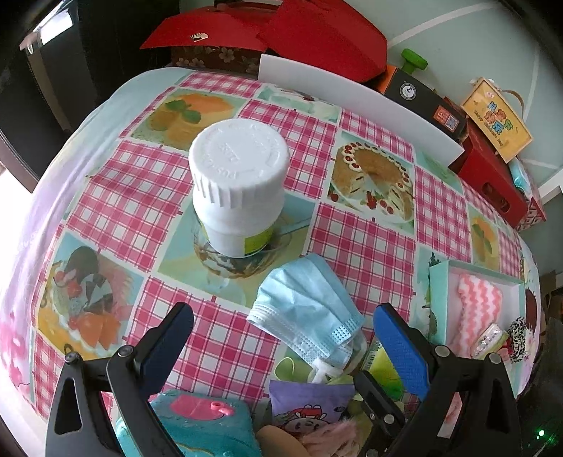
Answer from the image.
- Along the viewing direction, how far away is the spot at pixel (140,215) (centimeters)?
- 17.7 cm
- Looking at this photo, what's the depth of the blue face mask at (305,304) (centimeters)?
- 15.3 cm
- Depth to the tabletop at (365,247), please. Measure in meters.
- 0.207 m
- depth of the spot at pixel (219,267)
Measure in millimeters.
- 177 mm
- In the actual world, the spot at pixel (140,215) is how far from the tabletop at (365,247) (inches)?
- 8.7 in
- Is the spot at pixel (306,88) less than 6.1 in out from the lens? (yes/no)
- No
